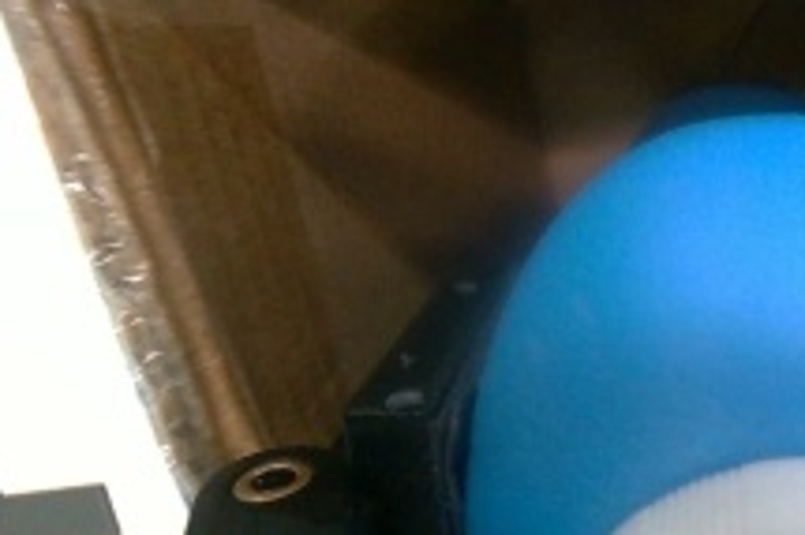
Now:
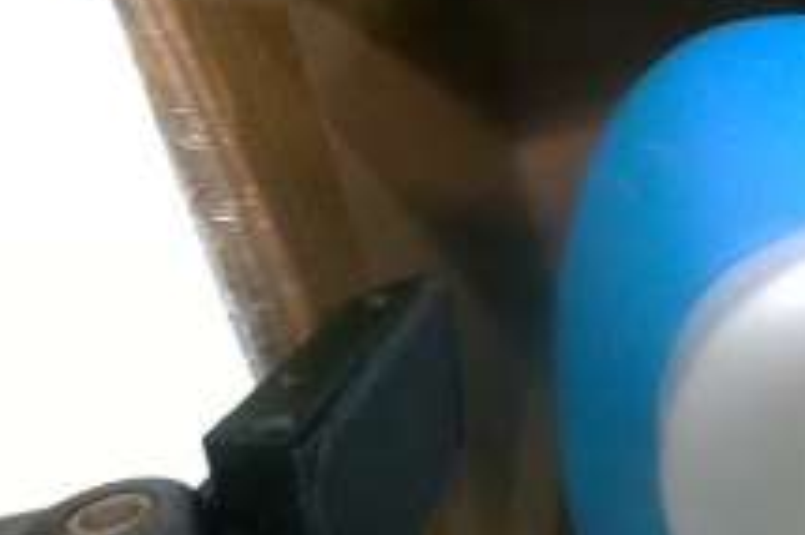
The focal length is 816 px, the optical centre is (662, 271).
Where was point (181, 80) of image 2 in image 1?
[85, 122]
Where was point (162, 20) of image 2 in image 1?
[64, 52]
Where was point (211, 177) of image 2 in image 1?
[119, 235]
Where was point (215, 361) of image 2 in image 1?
hidden
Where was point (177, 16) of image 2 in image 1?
[86, 46]
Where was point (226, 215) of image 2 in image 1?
[138, 276]
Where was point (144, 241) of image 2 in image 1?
hidden
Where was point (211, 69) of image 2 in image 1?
[129, 106]
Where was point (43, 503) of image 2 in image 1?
[56, 483]
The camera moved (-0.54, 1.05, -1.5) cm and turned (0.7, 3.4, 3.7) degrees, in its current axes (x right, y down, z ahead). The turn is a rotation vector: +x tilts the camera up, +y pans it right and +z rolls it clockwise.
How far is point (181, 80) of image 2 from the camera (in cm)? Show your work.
In image 1: (85, 122)
Lens distortion: small
Without the rotation = (85, 122) rotated by (-0.7, -3.4, -3.7) degrees = (2, 166)
Shift in x = 2 - 181 = -179 px
Pixels from centre = 2 - 662 = -660 px
Depth = (focal length × move right - pixels from centre × move ahead) / shift = (816 × (-0.54) - (-660) × (-1.5)) / (-179) = (-440.64 - 990) / (-179) = -1430.64 / (-179) = 8.0 cm
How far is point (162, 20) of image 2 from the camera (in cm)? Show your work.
In image 1: (64, 52)
Lens distortion: too large to triangulate
Depth ≈ 7.8 cm
